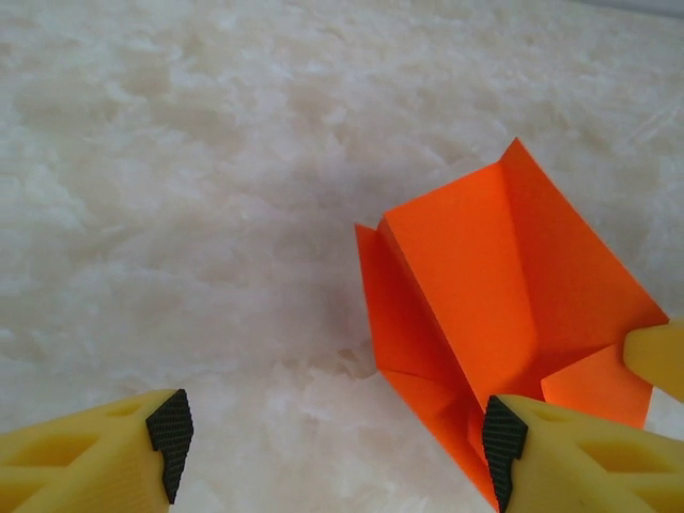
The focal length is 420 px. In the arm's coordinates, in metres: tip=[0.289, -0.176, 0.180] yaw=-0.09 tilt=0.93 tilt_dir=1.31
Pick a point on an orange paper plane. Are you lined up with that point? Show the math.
Orange paper plane: at (497, 294)
Where the gripper would land if lowered straight down: (271, 445)
Error right in the picture ≈ 0.092 m
Error up in the picture ≈ 0.062 m
Picture right, in the arm's axes = (cos(yaw), sin(yaw)) = (cos(-0.09), sin(-0.09)) = (0.996, -0.090)
Picture up, in the arm's axes = (-sin(yaw), cos(yaw)) = (0.090, 0.996)
Move = error right × picture right + error up × picture up = 0.092 × (0.996, -0.090) + 0.062 × (0.090, 0.996) = (0.097, 0.053) m
Target = tip + move = (0.289, -0.176) + (0.097, 0.053) = (0.386, -0.123) m
Distance to move = √(0.097² + 0.053²) = 0.111 m
Lined up (within 0.02 m)? 0.111 ≥ 0.02, so no
